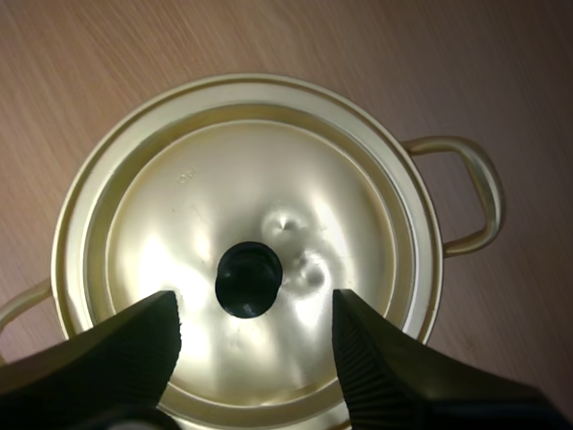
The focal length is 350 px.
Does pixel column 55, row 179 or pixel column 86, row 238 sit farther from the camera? pixel column 55, row 179
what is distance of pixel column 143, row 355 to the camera 96 millimeters
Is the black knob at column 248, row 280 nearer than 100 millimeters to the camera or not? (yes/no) no
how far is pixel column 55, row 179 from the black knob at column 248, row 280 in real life 161 millimeters
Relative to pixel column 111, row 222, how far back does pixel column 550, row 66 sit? 79 millimeters
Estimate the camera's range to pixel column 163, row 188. 153 millimeters
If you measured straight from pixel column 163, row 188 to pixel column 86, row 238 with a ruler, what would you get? 39 millimeters
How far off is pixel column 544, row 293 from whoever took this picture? 239 millimeters
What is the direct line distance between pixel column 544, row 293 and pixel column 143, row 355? 260 millimeters
